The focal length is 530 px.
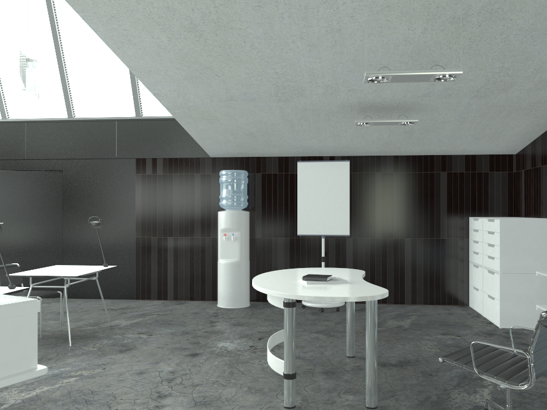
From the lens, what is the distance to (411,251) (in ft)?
22.7

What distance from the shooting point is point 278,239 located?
23.4 ft

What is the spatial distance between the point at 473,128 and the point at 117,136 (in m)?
4.69

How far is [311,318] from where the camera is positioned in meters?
6.09

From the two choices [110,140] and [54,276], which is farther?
[110,140]

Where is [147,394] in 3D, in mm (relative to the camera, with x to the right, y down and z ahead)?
(-861, 1301, 3616)

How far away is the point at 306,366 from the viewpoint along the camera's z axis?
13.9 feet

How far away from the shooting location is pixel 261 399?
139 inches

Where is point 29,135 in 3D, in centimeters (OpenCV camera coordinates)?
(-348, -99, 759)

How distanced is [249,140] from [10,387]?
3.73 meters

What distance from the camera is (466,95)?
485 centimetres

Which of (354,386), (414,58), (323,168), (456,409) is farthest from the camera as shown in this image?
(323,168)

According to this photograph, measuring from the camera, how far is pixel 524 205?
21.2 ft

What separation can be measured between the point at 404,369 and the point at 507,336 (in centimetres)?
168

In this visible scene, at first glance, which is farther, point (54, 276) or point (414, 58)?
point (54, 276)

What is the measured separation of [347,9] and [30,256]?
5975 mm

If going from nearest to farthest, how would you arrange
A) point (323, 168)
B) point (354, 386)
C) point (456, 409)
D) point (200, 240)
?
point (456, 409) → point (354, 386) → point (323, 168) → point (200, 240)

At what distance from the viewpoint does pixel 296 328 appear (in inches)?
219

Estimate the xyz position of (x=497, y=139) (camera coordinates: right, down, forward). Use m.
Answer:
(2.64, -0.77, 6.17)

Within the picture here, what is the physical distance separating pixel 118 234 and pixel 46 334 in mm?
2243

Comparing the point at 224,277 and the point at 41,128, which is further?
the point at 41,128

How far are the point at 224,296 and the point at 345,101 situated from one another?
10.0ft

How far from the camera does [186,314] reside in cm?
636
